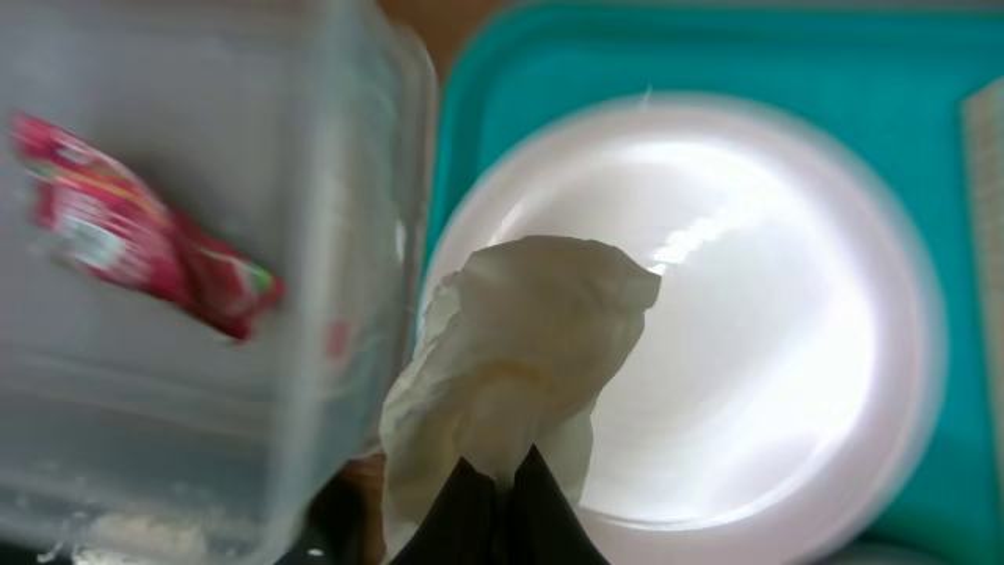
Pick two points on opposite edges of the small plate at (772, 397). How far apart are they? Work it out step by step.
True span ≈ 18.9 cm
Opposite edges: (569, 120), (854, 531)
Span in the image = √((854 - 569)² + (531 - 120)²) = 500 px
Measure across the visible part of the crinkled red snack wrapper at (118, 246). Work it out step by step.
True span ≈ 4.6 cm
Opposite edges: (96, 277), (156, 194)
Span in the image = √((156 - 96)² + (277 - 194)²) = 102 px
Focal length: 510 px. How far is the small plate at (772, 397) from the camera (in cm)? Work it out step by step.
Distance = focal length × true span / span in the image = 510 × 18.9 / 500 = 19.3 cm
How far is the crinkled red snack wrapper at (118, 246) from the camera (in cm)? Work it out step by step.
Distance = focal length × true span / span in the image = 510 × 4.6 / 102 = 23.0 cm
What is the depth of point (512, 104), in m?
0.217
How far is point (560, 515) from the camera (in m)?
0.065
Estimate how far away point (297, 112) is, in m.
0.232
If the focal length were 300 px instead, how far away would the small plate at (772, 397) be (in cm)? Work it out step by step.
Distance = focal length × true span / span in the image = 300 × 18.9 / 500 = 11.3 cm
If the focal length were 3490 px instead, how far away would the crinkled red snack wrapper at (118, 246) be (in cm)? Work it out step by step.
Distance = focal length × true span / span in the image = 3490 × 4.6 / 102 = 157.4 cm
